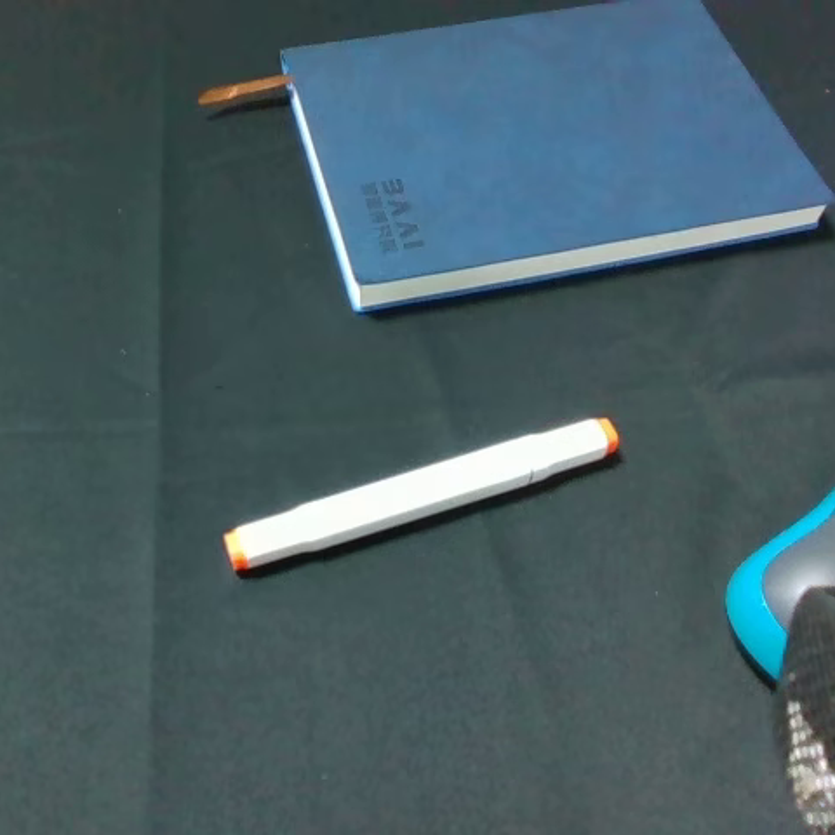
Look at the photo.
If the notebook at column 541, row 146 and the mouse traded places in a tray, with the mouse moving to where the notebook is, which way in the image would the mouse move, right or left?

left

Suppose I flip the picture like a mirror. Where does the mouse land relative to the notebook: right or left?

left

